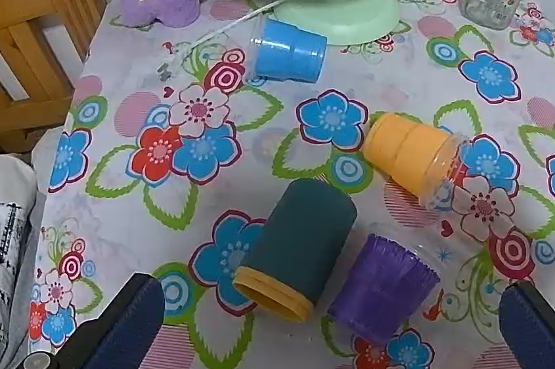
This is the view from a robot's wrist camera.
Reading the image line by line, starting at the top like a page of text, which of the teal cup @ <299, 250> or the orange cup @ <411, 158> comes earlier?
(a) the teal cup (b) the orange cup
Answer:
b
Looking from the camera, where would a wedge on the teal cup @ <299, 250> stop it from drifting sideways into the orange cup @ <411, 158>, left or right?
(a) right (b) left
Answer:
a
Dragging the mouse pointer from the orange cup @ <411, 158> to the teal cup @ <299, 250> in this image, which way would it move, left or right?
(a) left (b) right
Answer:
a
